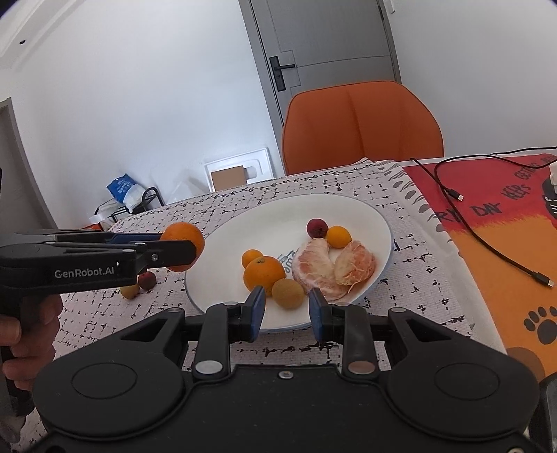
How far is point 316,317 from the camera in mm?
102

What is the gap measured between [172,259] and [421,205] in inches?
11.16

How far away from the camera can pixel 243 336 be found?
0.299ft

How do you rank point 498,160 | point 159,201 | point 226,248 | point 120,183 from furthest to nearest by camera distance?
point 159,201 → point 120,183 → point 498,160 → point 226,248

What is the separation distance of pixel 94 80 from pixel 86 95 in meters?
0.155

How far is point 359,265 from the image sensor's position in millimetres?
198

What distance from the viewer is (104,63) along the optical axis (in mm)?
1318

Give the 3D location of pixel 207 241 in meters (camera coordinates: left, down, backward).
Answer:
(0.092, 0.014, -0.296)

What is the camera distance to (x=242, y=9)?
117.9 centimetres

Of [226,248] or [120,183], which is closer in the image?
[226,248]

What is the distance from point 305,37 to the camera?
4.194ft

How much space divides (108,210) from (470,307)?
232.6 centimetres

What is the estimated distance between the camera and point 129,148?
1.709 metres

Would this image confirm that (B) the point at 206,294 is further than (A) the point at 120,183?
No

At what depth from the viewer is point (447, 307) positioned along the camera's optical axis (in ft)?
0.585

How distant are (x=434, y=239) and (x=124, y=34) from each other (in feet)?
7.215

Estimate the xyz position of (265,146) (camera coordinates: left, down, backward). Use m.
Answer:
(0.138, -0.560, -1.686)
